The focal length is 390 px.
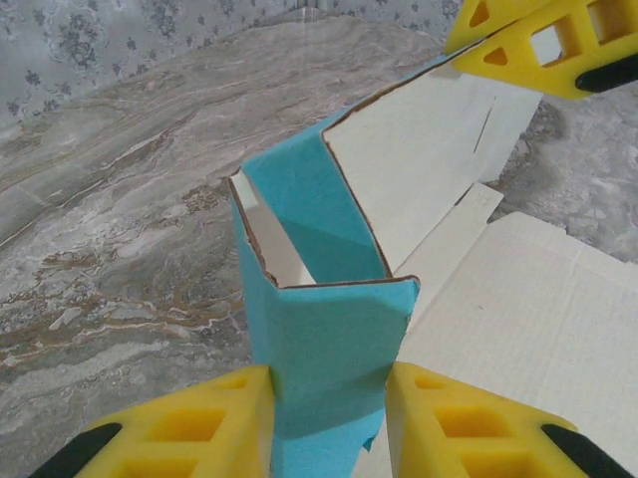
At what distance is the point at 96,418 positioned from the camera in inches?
6.64

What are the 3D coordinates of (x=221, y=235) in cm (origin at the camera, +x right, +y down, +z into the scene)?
(-6.6, -0.3, 25.3)

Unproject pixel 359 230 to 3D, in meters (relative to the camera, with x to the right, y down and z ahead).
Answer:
(0.009, -0.002, 0.096)

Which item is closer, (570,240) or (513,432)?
(513,432)

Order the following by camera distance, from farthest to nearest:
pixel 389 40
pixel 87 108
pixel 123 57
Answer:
pixel 389 40 > pixel 123 57 > pixel 87 108

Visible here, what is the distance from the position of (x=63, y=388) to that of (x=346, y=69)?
0.416m

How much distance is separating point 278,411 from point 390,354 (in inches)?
1.14

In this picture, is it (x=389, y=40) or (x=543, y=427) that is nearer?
(x=543, y=427)

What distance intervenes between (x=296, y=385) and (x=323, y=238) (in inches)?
1.40

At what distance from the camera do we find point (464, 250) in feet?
0.836

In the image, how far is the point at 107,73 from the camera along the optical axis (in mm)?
428

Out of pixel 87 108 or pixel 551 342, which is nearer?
pixel 551 342

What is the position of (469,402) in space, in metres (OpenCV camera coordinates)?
(0.026, 0.029, 0.070)

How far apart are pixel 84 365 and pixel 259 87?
0.320 m

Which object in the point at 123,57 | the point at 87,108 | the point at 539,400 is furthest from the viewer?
the point at 123,57

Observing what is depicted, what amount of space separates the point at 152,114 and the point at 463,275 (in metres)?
0.306

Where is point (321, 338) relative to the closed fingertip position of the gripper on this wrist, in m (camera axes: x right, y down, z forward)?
(-0.002, -0.016, -0.015)

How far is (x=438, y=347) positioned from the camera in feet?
0.666

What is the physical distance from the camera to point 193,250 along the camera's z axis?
24.2cm

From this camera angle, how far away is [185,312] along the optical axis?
0.210 metres

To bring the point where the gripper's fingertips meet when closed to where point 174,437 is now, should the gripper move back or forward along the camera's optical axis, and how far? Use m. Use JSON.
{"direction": "back", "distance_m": 0.024}

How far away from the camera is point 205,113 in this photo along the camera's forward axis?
0.366 meters

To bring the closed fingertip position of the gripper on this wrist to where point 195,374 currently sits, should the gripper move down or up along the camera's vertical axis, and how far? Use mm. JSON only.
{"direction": "down", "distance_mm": 29}

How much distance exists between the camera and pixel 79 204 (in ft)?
0.875

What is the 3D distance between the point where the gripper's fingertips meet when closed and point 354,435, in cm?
1.9

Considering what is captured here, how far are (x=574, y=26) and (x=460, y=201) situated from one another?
202mm

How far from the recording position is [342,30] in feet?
1.841
